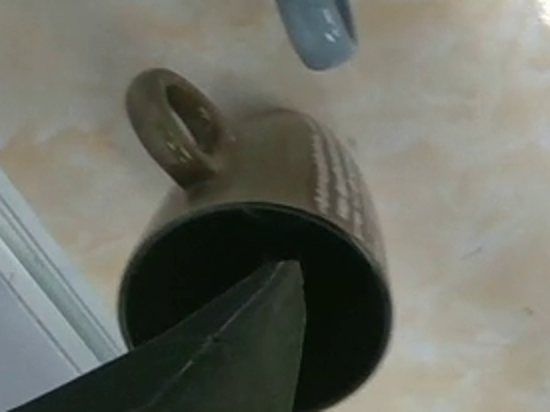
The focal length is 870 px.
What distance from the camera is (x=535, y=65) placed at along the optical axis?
0.885 ft

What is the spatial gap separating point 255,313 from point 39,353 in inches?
10.81

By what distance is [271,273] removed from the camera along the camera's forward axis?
0.14m

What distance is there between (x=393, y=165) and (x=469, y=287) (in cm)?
5.7

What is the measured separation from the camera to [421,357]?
329mm

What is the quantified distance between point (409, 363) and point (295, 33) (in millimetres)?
169

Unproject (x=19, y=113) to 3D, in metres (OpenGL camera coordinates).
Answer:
(-0.079, 0.030, -0.297)

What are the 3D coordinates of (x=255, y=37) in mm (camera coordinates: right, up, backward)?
(-5, 53, -276)

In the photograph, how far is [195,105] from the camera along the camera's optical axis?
0.23 metres

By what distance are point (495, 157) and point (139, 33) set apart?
121 mm

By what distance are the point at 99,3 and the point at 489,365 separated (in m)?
0.19

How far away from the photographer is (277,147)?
24.0 centimetres

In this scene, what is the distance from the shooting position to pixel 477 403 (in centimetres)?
33.6

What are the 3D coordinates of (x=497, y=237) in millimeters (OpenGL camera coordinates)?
(79, -11, -301)

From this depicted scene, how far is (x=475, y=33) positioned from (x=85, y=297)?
168mm

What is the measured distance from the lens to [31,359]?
0.37 meters

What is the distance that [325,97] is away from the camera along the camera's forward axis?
0.28m

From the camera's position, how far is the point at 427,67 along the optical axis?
274 mm
